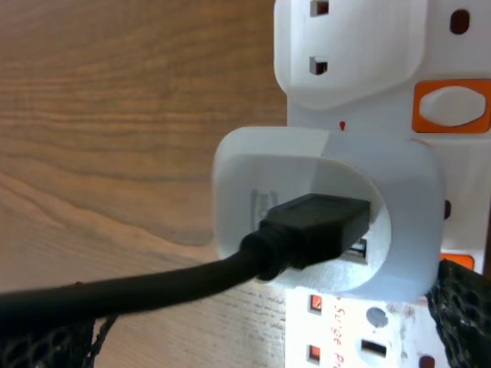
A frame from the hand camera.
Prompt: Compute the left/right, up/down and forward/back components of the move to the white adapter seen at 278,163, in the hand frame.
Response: It's 0.8 centimeters to the right, 3.7 centimeters up and 1.3 centimeters forward.

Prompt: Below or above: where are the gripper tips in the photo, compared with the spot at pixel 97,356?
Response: The gripper tips appear above the spot at pixel 97,356 in the photo.

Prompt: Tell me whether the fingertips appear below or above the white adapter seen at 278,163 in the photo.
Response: The fingertips appear below the white adapter seen at 278,163 in the photo.

